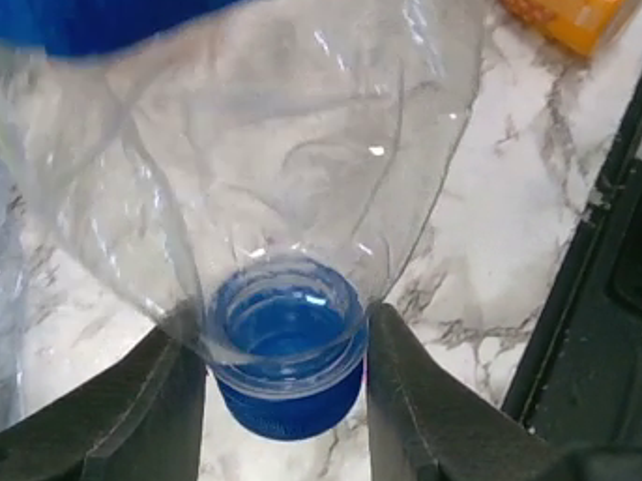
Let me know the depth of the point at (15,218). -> 346 mm
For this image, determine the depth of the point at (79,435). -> 83 mm
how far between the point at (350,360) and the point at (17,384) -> 227 mm
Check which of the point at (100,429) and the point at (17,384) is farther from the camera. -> the point at (17,384)
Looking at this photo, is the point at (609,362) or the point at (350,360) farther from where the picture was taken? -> the point at (609,362)
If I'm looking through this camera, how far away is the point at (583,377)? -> 379 mm
